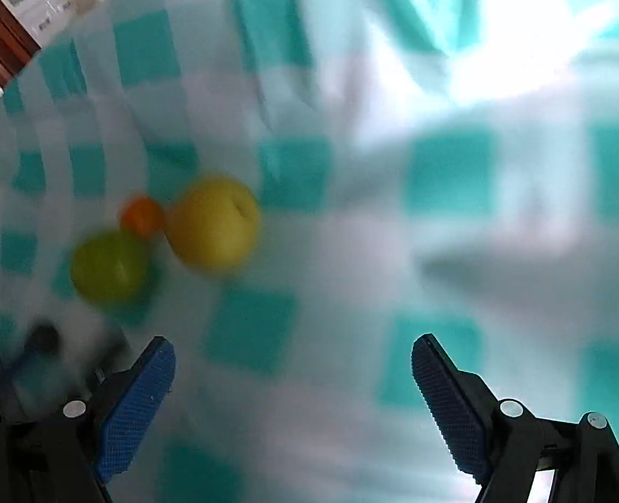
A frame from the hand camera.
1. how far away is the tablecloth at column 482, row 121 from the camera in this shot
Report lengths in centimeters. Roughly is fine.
about 17 cm
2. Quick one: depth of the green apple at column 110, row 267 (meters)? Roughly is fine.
about 0.20 m
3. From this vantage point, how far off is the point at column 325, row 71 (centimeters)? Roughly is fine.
about 19 cm
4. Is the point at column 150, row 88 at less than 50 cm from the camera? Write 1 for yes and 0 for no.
1
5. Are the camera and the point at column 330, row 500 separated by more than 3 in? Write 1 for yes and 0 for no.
1
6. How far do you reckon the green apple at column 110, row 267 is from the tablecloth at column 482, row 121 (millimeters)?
about 256 mm
